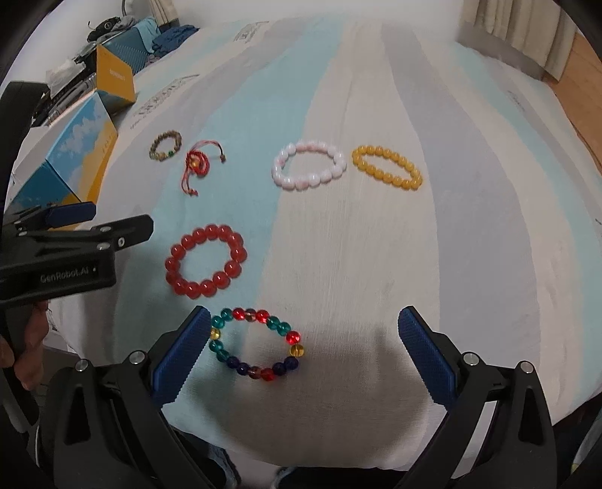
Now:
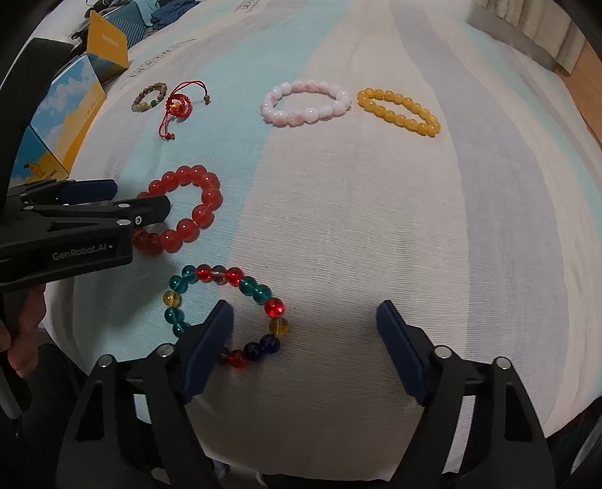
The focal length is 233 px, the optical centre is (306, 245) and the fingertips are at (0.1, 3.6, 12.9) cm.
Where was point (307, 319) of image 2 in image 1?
[316, 344]
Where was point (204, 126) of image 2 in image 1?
[223, 184]
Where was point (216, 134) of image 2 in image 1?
[235, 194]
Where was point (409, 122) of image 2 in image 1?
[395, 180]
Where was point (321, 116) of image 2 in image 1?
[322, 180]
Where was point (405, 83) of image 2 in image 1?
[392, 134]
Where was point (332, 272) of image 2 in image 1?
[333, 311]
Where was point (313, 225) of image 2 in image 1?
[318, 275]
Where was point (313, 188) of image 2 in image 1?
[317, 246]
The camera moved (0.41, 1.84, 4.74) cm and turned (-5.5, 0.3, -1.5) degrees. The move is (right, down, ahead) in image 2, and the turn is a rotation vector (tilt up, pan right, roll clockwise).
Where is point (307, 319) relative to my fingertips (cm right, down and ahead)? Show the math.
In image 1: (316, 344)
Lens distortion: small
Without the rotation = (316, 344) rotated by (5.5, -0.3, 1.5) degrees = (312, 319)
Parallax in x = 312 - 307 = 5 px, too small to triangulate
Depth by eye ~ 11.3 cm
Right of the camera = (x - centre x) * depth / focal length = (307 - 306) * 11.3 / 233 = 0.0 cm
Down from the camera = (y - centre y) * depth / focal length = (319 - 245) * 11.3 / 233 = 3.6 cm
From the fingertips = (right, down, depth) - fingertips = (0.0, 3.6, 11.3) - (0.1, 3.6, 12.9) = (-0.1, 0.0, -1.6) cm
Between the fingers? yes
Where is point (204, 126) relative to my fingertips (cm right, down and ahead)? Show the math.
In image 1: (223, 184)
Lens distortion: too large to triangulate
Depth by eye ~ 17.0 cm
Right of the camera ~ -9.0 cm
Down from the camera ~ -10.5 cm
From the fingertips = (right, down, depth) - fingertips = (-9.0, -10.5, 17.0) - (0.1, 3.6, 12.9) = (-9.1, -14.1, 4.1) cm
Between the fingers? no
